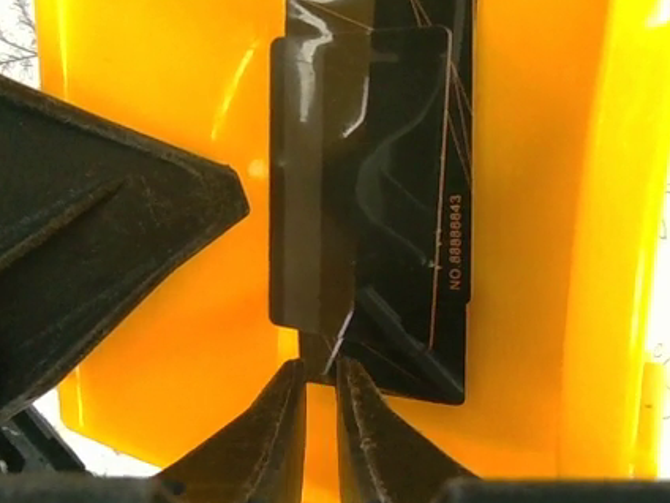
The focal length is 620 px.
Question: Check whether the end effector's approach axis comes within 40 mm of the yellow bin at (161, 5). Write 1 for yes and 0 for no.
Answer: 0

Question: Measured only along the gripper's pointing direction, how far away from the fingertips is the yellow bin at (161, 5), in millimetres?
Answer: 63

